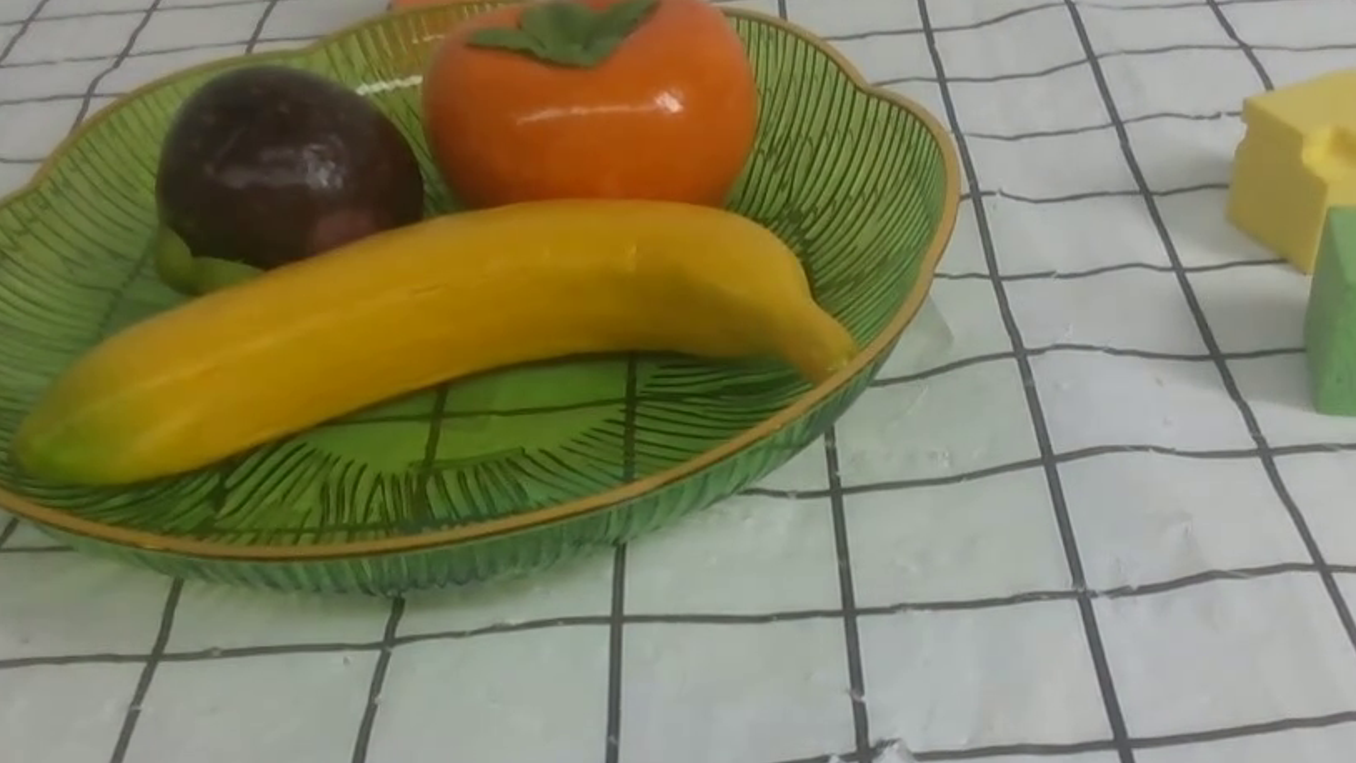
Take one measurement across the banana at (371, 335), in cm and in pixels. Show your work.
Actual span ≈ 17.2 cm
Endpoints: (52, 383), (805, 272)
Apparent span = √((805 − 52)² + (383 − 272)²) = 761 px
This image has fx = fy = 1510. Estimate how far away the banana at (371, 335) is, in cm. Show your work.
Distance = focal length × actual span / apparent span = 1510 × 17.2 / 761 = 34.1 cm
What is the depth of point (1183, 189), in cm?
42.2
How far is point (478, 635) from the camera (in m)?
0.312
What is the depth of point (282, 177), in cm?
37.6
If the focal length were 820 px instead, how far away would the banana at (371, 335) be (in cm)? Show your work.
Distance = focal length × actual span / apparent span = 820 × 17.2 / 761 = 18.5 cm
